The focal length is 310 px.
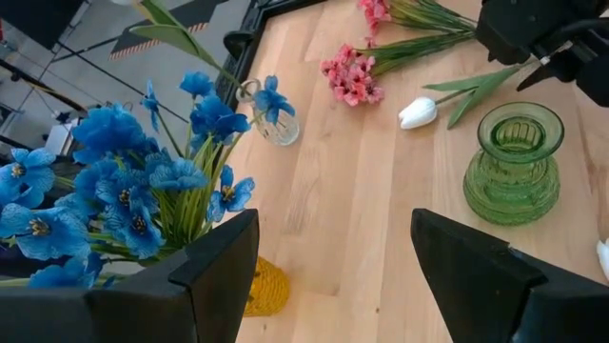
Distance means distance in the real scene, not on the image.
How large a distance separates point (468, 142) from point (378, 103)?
0.137 m

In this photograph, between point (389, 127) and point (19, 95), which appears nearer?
point (389, 127)

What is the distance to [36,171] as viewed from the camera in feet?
0.630

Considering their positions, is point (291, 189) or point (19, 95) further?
point (19, 95)

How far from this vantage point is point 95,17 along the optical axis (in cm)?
430.5

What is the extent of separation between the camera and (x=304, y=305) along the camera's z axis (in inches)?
14.15

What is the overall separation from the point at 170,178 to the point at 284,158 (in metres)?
0.281

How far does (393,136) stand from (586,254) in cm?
22.6

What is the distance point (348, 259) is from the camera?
361mm

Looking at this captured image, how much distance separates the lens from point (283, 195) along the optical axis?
443 mm

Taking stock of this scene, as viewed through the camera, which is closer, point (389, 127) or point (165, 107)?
point (389, 127)

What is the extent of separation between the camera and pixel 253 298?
0.321m

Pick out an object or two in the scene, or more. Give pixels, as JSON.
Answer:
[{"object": "yellow vase", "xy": [259, 285]}]

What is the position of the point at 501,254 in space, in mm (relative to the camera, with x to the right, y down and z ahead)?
(45, 18, 70)

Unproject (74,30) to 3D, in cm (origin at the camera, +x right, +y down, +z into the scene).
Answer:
(-333.7, -205.9, 438.2)

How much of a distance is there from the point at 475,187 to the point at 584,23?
14.3 cm

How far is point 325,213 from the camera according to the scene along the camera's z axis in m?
0.400

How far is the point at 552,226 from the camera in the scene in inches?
11.35
